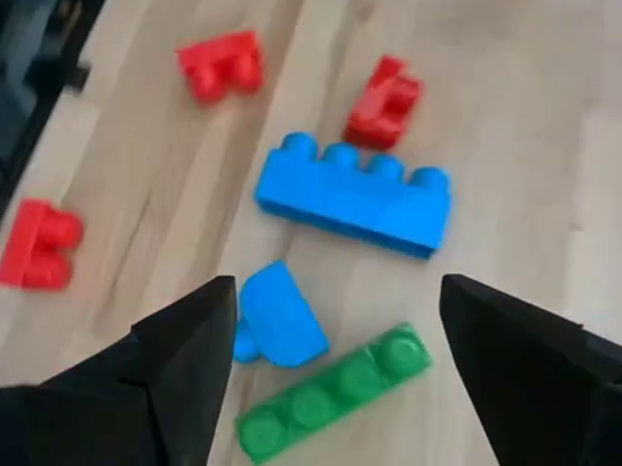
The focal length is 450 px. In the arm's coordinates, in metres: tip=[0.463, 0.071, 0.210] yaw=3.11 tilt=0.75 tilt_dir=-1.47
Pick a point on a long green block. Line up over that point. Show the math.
Long green block: at (329, 392)
Where the gripper would land: (353, 353)
Error right in the image ≈ -0.014 m
Error up in the image ≈ -0.022 m
Image right, in the arm's axes = (cos(yaw), sin(yaw)) = (cos(3.11), sin(3.11)) = (-1.000, 0.032)
Image up, in the arm's axes = (-sin(yaw), cos(yaw)) = (-0.032, -1.000)
Move = error right * image right + error up * image up = -0.014 * (-1.000, 0.032) + (-0.022) * (-0.032, -1.000) = (0.015, 0.022) m
Target = tip + move = (0.463, 0.071) + (0.015, 0.022) = (0.478, 0.093) m
Distance to move = sqrt(0.015^2 + 0.022^2) = 0.027 m
Lined up before the move (within 0.02 m)? 0.027 >= 0.02, so no
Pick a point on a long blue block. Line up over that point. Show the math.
Long blue block: at (354, 196)
Where the gripper would land: (353, 353)
Error right in the image ≈ 0.006 m
Error up in the image ≈ 0.101 m
Image right, in the arm's axes = (cos(yaw), sin(yaw)) = (cos(3.11), sin(3.11)) = (-1.000, 0.032)
Image up, in the arm's axes = (-sin(yaw), cos(yaw)) = (-0.032, -1.000)
Move = error right * image right + error up * image up = 0.006 * (-1.000, 0.032) + 0.101 * (-0.032, -1.000) = (-0.009, -0.101) m
Target = tip + move = (0.463, 0.071) + (-0.009, -0.101) = (0.454, -0.030) m
Distance to move = sqrt((-0.009)^2 + (-0.101)^2) = 0.101 m
Lined up before the move (within 0.02 m)? 0.101 >= 0.02, so no
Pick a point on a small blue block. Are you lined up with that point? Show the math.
Small blue block: at (278, 318)
Where the gripper would land: (353, 353)
Error right in the image ≈ -0.046 m
Error up in the image ≈ 0.022 m
Image right, in the arm's axes = (cos(yaw), sin(yaw)) = (cos(3.11), sin(3.11)) = (-1.000, 0.032)
Image up, in the arm's axes = (-sin(yaw), cos(yaw)) = (-0.032, -1.000)
Move = error right * image right + error up * image up = -0.046 * (-1.000, 0.032) + 0.022 * (-0.032, -1.000) = (0.045, -0.023) m
Target = tip + move = (0.463, 0.071) + (0.045, -0.023) = (0.508, 0.048) m
Distance to move = sqrt(0.045^2 + (-0.023)^2) = 0.051 m
Lined up (within 0.02 m)? 0.051 >= 0.02, so no
